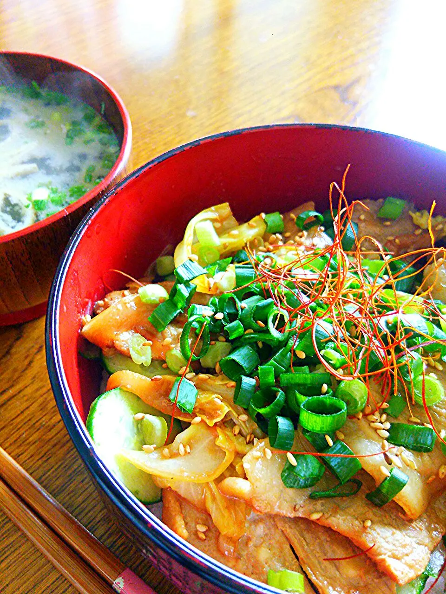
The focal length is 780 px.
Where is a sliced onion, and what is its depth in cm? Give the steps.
Pixel: (190, 462)
Endpoints: (128, 461), (234, 450)
Apparent size = sqrt((234 - 128)**2 + (461 - 450)**2) = 107 px
Physical size ~ 3.3 cm
Distance from the camera = focal length * physical size / apparent size = 780 * 3.3 / 107 = 24.1 cm
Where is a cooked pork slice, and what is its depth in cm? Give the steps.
Pixel: (229, 551)
Endpoints: (163, 510), (313, 591)
Apparent size = sqrt((313 - 163)**2 + (591 - 510)**2) = 170 px
Physical size ~ 5.2 cm
Distance from the camera = focal length * physical size / apparent size = 780 * 5.2 / 170 = 23.9 cm
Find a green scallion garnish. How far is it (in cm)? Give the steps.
Pixel: (412, 436)
Endpoints: (389, 432), (435, 441)
Apparent size = sqrt((435 - 389)**2 + (441 - 432)**2) = 47 px
Physical size ~ 1.5 cm
Distance from the camera = focal length * physical size / apparent size = 780 * 1.5 / 47 = 24.9 cm
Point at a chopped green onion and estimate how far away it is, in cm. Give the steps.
Pixel: (339, 490)
Endpoints: (310, 497), (361, 485)
Apparent size = sqrt((361 - 310)**2 + (497 - 485)**2) = 52 px
Physical size ~ 1.6 cm
Distance from the camera = focal length * physical size / apparent size = 780 * 1.6 / 52 = 24.0 cm
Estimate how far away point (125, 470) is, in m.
0.244
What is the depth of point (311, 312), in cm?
26.8
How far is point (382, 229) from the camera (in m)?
0.313
